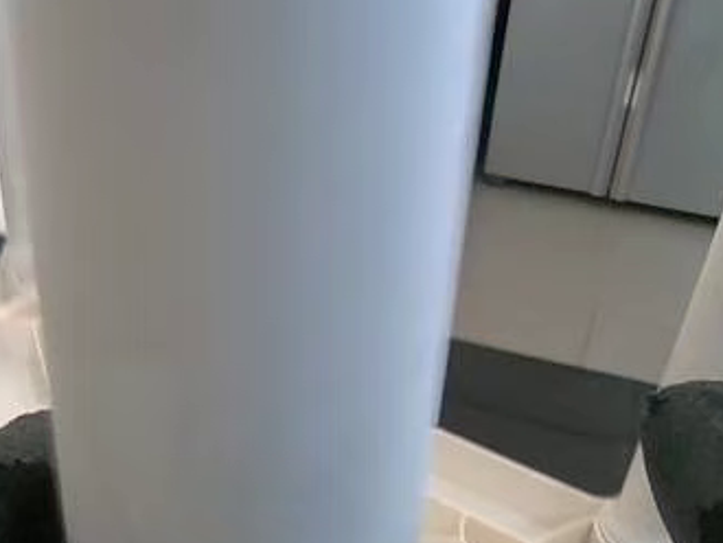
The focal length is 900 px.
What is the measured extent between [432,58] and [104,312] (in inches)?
1.07

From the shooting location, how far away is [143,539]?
6.4 cm

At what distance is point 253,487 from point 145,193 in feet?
0.070

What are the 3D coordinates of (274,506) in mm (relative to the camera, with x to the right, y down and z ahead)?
(-6, 17, 62)

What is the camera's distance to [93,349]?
0.199 feet

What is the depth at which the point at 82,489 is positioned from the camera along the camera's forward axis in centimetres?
6.6

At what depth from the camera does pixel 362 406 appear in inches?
2.48

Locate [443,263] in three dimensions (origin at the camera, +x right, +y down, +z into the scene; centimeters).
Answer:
(0.6, 0.0, 6.7)

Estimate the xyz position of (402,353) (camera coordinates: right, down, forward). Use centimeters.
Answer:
(0.3, 0.6, 6.4)

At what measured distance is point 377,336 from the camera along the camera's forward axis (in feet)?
0.203

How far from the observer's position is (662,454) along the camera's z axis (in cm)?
9.4

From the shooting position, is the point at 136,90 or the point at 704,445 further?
the point at 704,445

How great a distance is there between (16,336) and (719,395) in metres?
0.545

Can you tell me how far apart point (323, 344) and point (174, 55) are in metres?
0.021

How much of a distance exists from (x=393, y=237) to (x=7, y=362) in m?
0.538

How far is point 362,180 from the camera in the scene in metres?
0.058

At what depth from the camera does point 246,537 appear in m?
0.063

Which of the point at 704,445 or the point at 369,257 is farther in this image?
the point at 704,445

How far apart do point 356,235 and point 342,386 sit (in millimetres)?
11

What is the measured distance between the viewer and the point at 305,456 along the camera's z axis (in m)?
0.062
